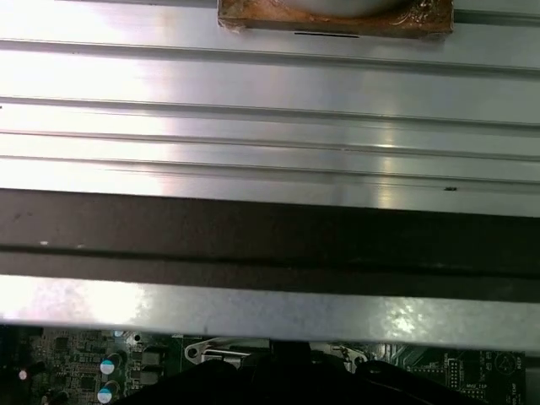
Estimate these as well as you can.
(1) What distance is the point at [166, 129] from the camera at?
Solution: 9.0in
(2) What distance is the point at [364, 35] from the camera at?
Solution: 9.1in
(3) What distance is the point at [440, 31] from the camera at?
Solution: 8.7in
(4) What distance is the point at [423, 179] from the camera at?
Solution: 9.1in
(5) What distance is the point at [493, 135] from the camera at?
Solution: 9.2in
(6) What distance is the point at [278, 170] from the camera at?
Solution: 9.1in
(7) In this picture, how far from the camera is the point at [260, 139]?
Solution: 9.1in
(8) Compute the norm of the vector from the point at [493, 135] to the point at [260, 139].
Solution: 6.4in
